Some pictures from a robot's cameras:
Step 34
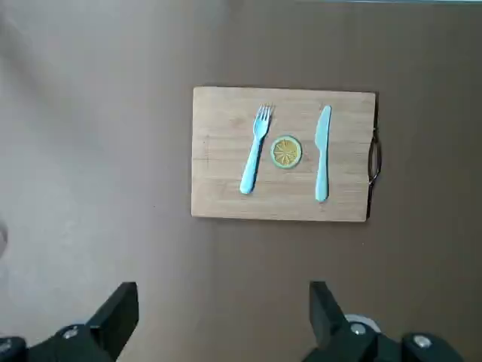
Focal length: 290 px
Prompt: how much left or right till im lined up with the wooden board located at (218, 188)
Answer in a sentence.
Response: The lateral move that lines the hand up with the wooden board located at (218, 188) is 3.8 cm to the left.

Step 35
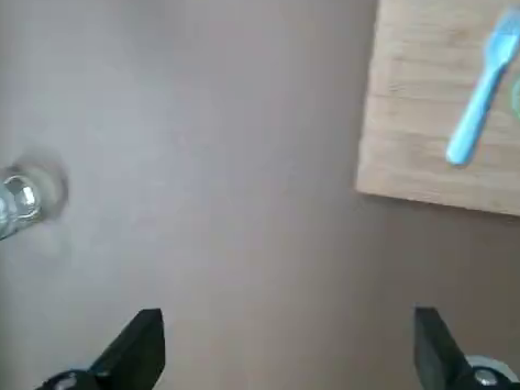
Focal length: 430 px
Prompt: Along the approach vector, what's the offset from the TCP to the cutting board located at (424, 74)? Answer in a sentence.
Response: Along where the gripper points, the separation between its tips and the cutting board located at (424, 74) is 30.6 cm.

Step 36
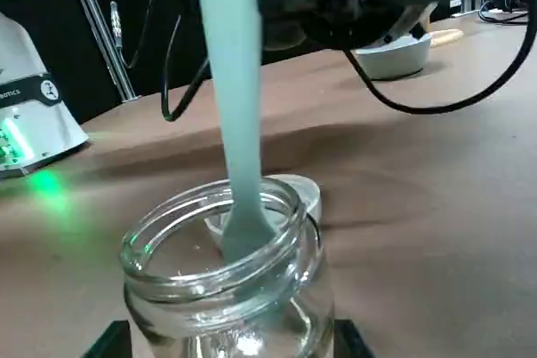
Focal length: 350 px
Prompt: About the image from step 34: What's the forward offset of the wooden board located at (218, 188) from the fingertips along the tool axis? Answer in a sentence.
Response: In the gripper's forward direction, the gap from the tips to the wooden board located at (218, 188) measures 39.9 cm.

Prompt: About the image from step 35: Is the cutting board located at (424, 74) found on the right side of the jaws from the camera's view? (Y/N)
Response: Y

